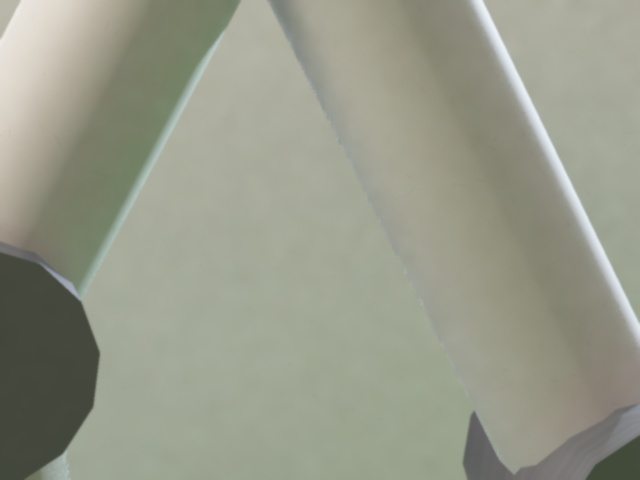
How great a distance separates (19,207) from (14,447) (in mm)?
71

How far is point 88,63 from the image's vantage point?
22.10 inches

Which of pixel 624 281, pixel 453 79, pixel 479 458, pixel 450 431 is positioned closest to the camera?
pixel 453 79

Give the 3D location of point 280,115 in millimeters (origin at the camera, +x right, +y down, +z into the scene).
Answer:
(-19, -61, 947)

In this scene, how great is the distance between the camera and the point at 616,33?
2.815 feet

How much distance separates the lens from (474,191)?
57.3 cm

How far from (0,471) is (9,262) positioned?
2.52 inches

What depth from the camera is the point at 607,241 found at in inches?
34.98

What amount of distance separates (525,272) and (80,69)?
144mm

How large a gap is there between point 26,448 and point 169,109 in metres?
0.109

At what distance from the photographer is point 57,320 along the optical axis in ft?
1.853

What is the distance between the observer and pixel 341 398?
0.978 meters

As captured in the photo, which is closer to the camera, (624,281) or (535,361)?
(535,361)

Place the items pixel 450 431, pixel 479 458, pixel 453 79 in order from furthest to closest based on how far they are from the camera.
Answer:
pixel 450 431
pixel 479 458
pixel 453 79

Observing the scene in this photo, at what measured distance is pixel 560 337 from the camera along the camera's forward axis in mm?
580

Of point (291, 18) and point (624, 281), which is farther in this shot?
point (624, 281)

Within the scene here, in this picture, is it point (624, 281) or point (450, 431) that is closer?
point (624, 281)

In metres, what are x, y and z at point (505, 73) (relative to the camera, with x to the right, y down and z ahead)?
(0.056, -0.050, 0.581)

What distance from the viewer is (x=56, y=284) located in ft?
1.844

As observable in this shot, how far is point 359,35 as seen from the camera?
22.25 inches

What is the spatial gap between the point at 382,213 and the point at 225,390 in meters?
0.433

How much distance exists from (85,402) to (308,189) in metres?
0.390

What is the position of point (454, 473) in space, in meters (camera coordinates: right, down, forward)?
(0.067, 0.116, 0.961)
